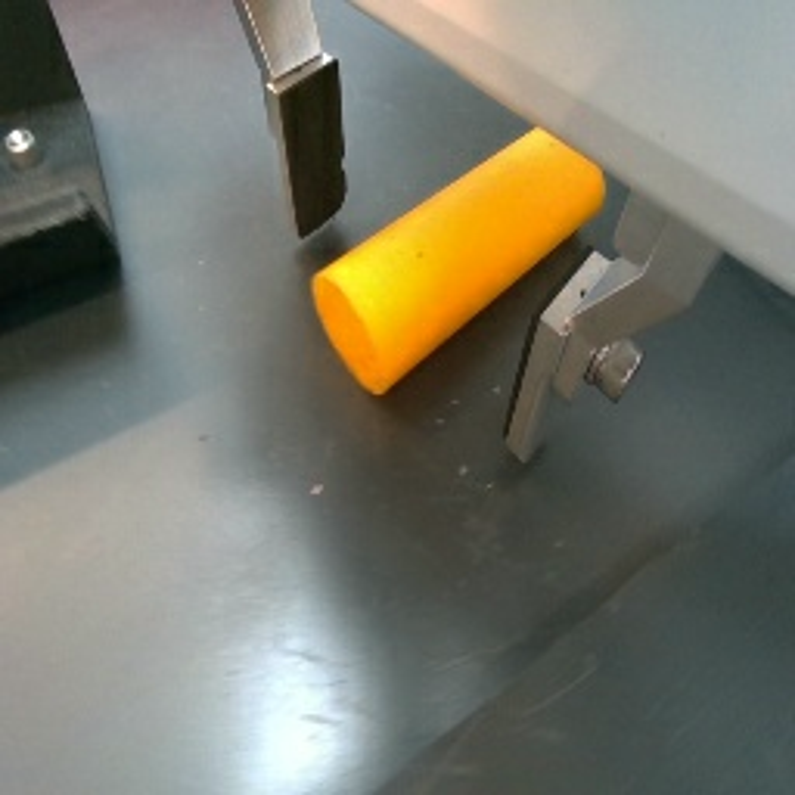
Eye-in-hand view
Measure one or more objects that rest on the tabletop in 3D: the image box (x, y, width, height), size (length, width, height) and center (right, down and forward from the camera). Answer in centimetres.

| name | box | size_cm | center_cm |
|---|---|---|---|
| orange cylinder | [314, 130, 292, 264] | [9.8, 3.0, 2.3] | [2.4, -3.5, 15.5] |

